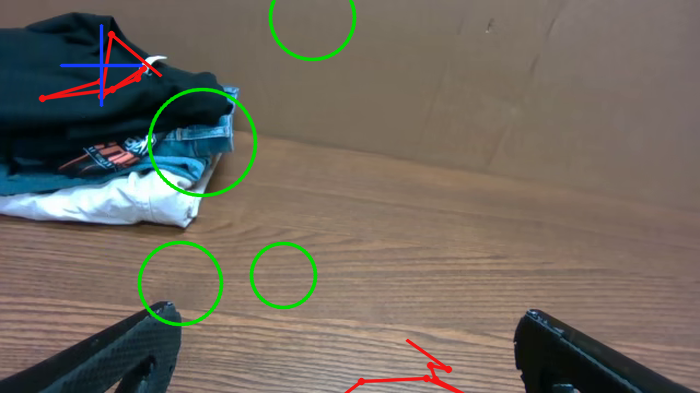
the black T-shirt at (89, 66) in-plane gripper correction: left 28.2 cm, up 3.3 cm
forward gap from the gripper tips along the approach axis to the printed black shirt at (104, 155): 23.6 cm
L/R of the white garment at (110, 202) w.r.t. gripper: left
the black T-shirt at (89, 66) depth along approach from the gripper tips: 33.1 cm
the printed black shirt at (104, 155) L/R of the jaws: left
